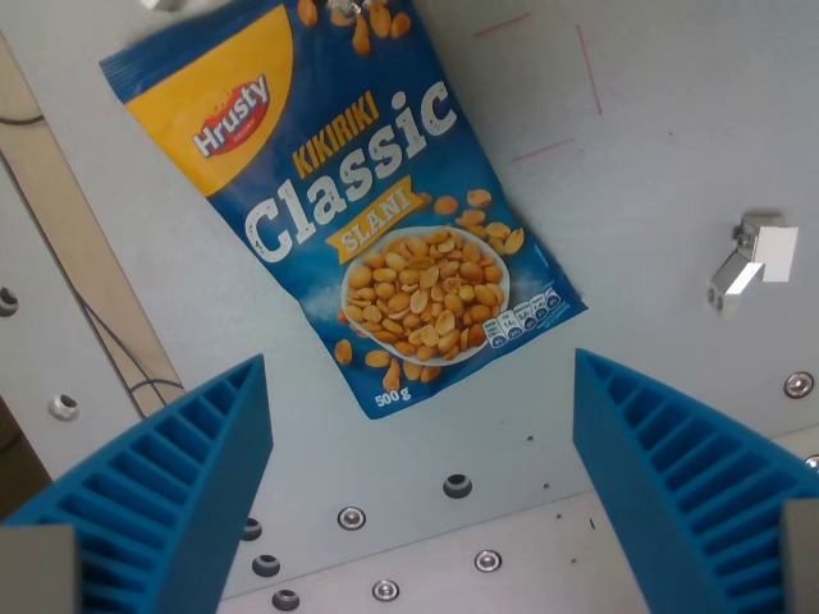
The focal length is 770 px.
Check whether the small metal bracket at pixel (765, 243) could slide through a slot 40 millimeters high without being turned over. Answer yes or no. Yes.
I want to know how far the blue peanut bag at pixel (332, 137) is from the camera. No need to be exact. ~372 millimeters.
